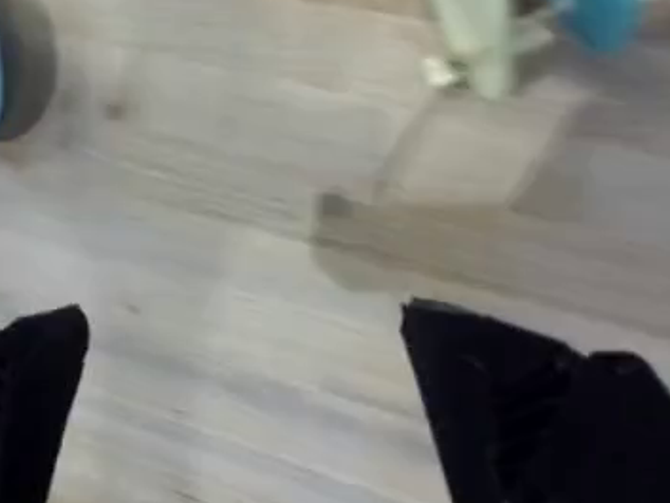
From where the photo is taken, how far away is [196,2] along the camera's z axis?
0.407 metres

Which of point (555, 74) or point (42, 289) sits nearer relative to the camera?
point (555, 74)

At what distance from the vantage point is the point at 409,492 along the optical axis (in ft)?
1.452

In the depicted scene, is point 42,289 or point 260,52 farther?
point 42,289

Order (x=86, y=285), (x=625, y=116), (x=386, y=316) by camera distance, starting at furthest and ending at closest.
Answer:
1. (x=86, y=285)
2. (x=386, y=316)
3. (x=625, y=116)

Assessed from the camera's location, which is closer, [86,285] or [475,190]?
[475,190]

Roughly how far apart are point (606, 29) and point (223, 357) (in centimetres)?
28.3

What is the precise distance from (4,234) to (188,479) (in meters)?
0.214

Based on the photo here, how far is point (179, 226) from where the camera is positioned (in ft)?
1.427

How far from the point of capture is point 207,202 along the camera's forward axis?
42.9 cm

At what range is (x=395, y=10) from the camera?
0.391 metres

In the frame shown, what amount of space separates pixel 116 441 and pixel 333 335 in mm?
180

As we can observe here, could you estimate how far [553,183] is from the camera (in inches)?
15.49

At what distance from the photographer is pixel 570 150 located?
38.9cm

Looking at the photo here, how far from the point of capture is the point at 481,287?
410 millimetres

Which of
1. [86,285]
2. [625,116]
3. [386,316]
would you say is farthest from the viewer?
[86,285]

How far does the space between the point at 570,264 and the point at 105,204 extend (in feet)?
0.927

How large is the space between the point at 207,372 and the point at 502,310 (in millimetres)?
188

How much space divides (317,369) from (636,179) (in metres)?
0.206

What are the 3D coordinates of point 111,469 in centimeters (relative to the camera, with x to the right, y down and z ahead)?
(-16.1, 15.8, 48.1)

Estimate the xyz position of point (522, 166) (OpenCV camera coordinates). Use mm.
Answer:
(100, -46, 395)

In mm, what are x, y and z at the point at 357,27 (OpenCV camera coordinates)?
(12, -125, 395)

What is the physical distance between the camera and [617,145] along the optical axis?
38.5 cm
